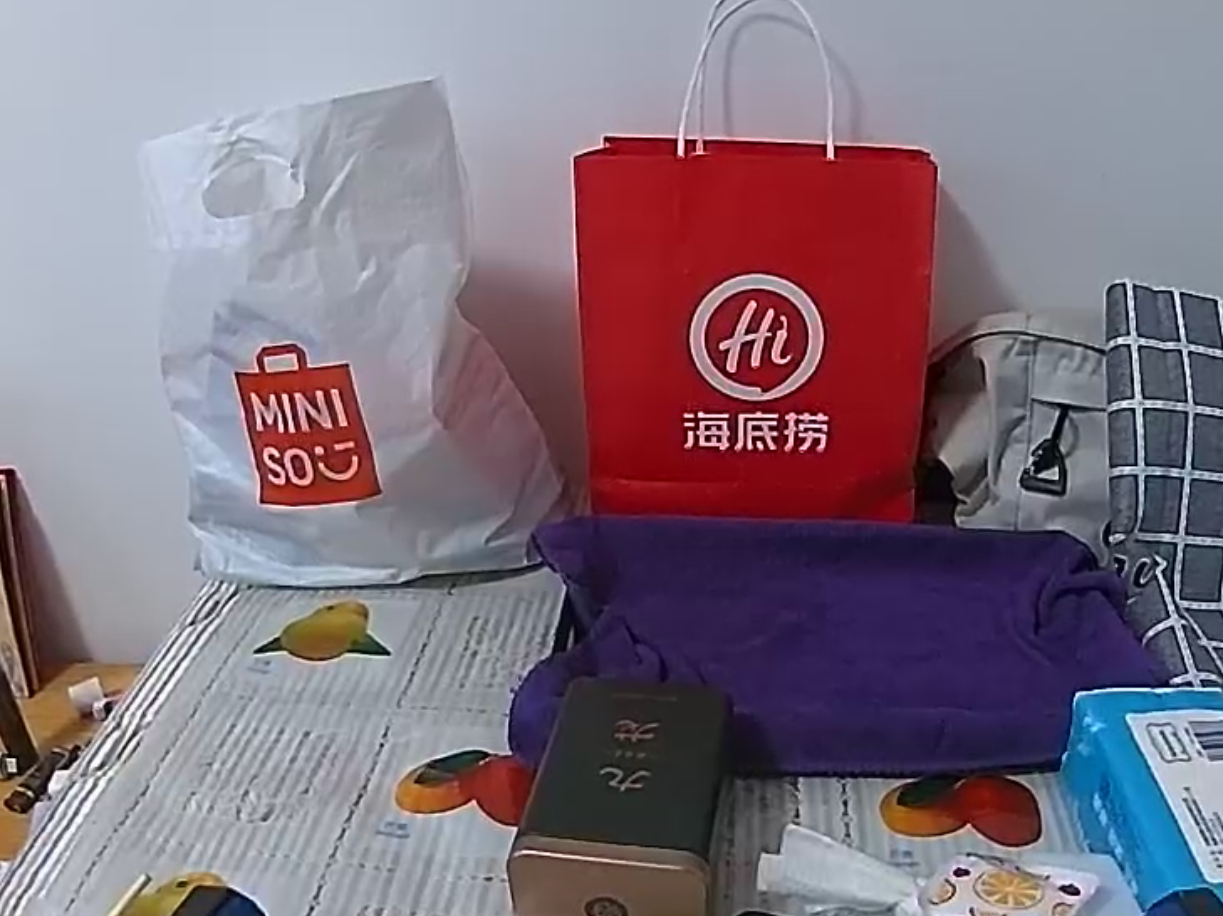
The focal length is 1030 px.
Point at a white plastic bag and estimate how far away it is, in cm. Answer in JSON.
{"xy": [354, 431], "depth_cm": 57.9}
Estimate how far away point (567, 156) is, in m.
0.690
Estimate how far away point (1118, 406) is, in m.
0.616
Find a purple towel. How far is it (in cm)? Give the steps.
Pixel: (868, 651)
Opposite edges: (574, 641), (1148, 656)
Size in the image = sqrt((1148 - 574)^2 + (656 - 641)^2) = 574 px
True size: about 33.7 cm
Depth = focal length * true size / size in the image = 1030 * 33.7 / 574 = 60.5 cm
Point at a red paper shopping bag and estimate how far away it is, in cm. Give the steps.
Pixel: (745, 281)
Opposite edges: (575, 248), (931, 256)
Size in the image = sqrt((931 - 575)^2 + (256 - 248)^2) = 356 px
True size: about 22.5 cm
Depth = focal length * true size / size in the image = 1030 * 22.5 / 356 = 65.1 cm
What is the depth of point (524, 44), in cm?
64.7
